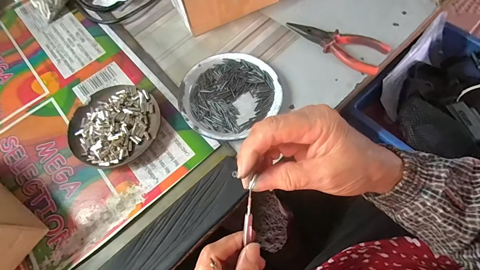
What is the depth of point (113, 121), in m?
0.324
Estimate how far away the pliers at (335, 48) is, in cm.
38.1
